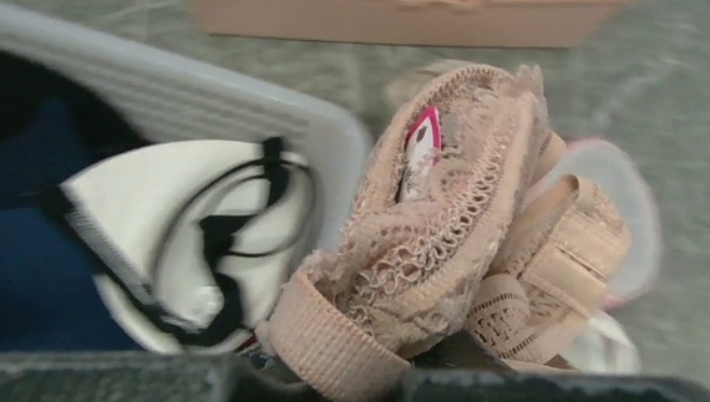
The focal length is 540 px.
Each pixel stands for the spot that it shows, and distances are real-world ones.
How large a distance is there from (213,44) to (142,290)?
271 mm

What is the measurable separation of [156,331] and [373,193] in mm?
253

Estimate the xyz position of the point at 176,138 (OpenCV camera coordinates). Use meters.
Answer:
(-0.136, -0.048, 0.431)

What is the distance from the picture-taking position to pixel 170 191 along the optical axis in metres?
0.345

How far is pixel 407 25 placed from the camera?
491 millimetres

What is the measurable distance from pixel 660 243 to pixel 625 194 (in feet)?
0.198

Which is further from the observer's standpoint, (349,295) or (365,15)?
(365,15)

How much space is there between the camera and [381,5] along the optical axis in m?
0.449

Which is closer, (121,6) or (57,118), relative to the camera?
(57,118)

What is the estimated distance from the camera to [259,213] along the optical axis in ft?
1.201

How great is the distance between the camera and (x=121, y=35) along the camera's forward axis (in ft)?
1.619

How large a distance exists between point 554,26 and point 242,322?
1.326 ft

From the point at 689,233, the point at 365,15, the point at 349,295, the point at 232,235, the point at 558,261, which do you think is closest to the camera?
the point at 349,295

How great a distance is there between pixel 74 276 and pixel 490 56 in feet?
1.392

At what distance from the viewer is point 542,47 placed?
0.566m

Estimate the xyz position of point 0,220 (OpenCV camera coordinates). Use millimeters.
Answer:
(-204, 11, 332)

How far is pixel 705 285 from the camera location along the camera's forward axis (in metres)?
0.496

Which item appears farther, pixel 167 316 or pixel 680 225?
pixel 680 225

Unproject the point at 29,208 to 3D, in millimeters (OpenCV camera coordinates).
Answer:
(-190, 4, 335)

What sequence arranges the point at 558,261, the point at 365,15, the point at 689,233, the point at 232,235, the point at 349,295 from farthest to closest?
1. the point at 689,233
2. the point at 365,15
3. the point at 232,235
4. the point at 558,261
5. the point at 349,295

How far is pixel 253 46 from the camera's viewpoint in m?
0.511

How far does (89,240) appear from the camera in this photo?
0.315 metres
